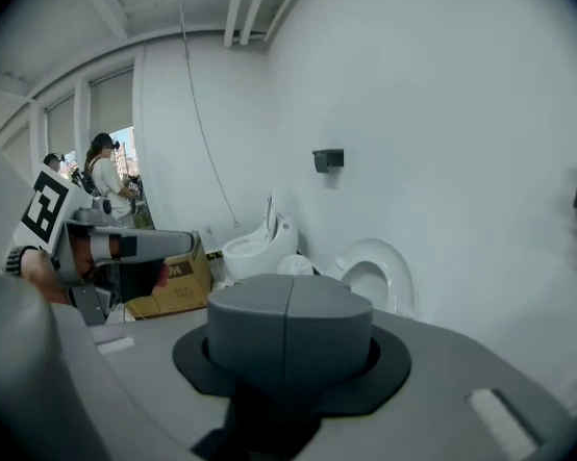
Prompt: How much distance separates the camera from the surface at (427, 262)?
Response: 49.6 cm

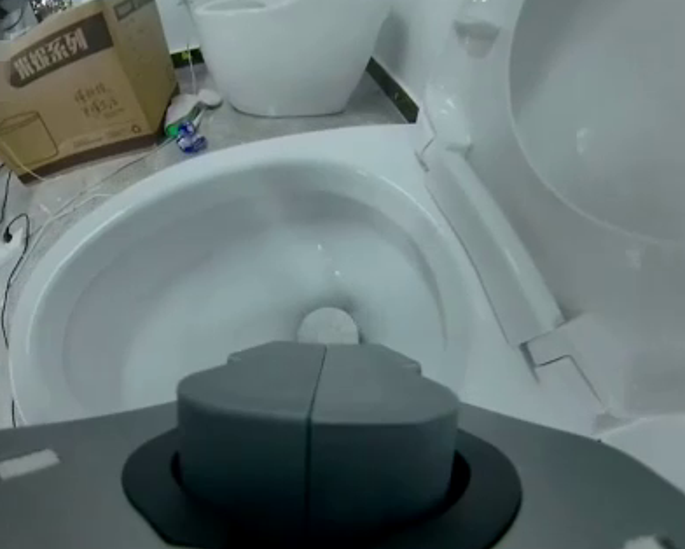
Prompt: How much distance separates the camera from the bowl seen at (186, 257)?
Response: 28.4 cm

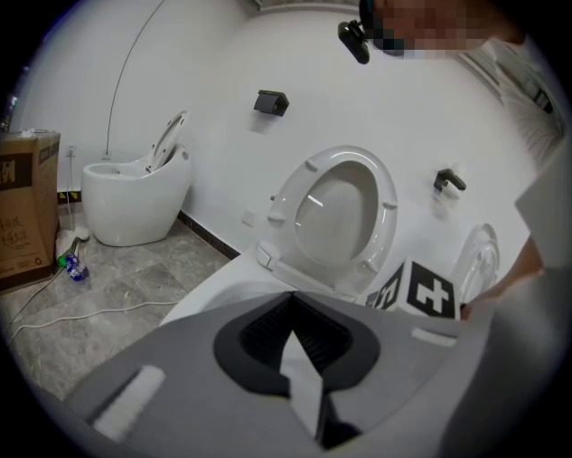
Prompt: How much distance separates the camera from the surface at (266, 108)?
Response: 60.9 cm

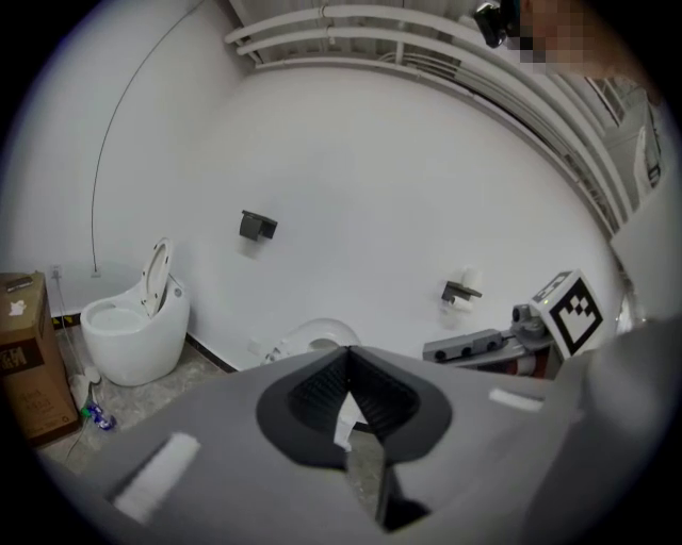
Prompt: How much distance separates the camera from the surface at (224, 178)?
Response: 85.2 cm

